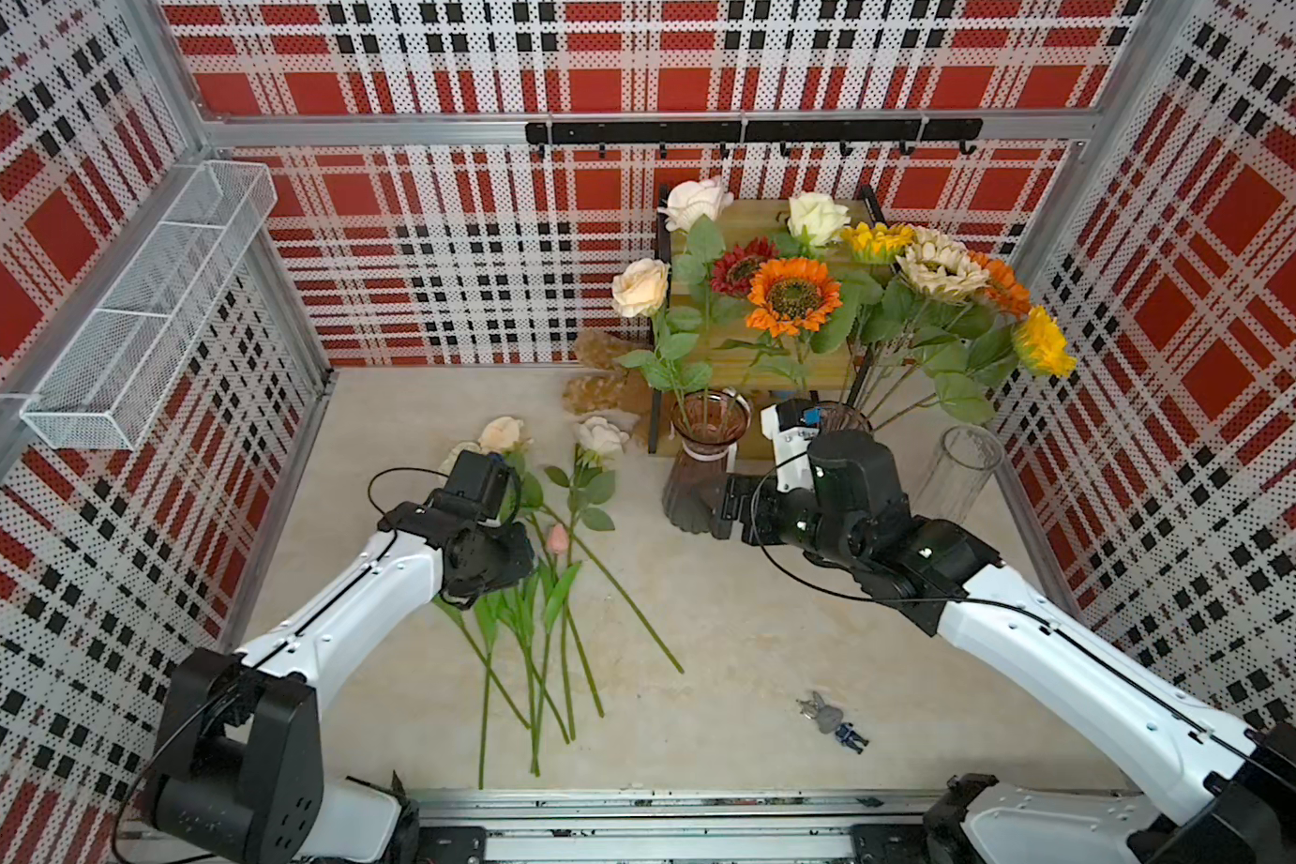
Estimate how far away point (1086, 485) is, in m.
0.982
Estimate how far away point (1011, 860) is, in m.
0.605
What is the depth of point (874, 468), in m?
0.555
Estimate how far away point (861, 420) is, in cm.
88.7
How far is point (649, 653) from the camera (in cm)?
91.2
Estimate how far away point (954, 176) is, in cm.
100.1
